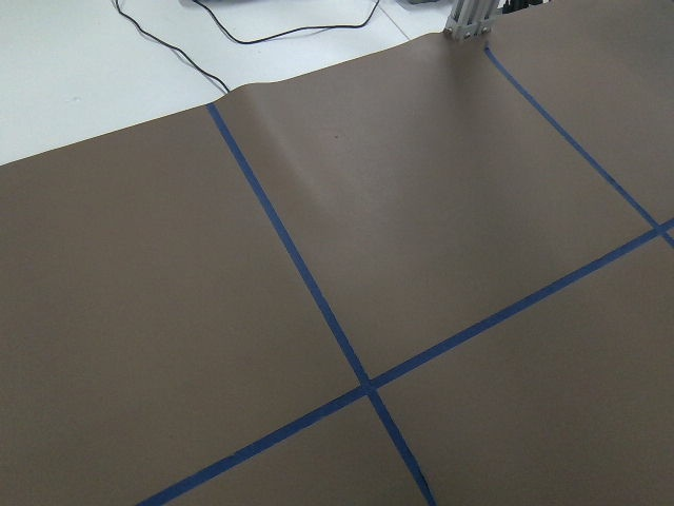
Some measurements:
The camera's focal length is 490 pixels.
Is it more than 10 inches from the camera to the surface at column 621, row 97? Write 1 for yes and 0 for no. 1
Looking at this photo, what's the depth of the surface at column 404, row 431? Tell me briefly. 17.2 inches or so.
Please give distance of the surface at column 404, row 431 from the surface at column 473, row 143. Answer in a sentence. It comes to 14.4 inches.
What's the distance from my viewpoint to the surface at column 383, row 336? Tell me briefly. Close to 18.9 inches.
